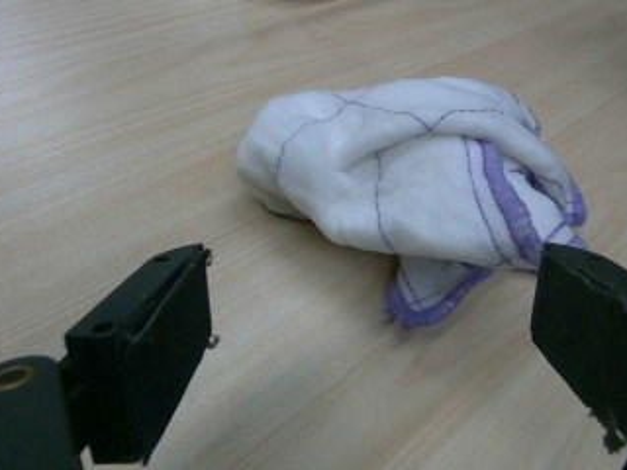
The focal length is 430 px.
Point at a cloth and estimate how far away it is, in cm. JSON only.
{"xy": [412, 161], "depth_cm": 14.5}
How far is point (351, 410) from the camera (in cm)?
13.5
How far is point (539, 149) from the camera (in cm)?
15.0
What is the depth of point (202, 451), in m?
0.12
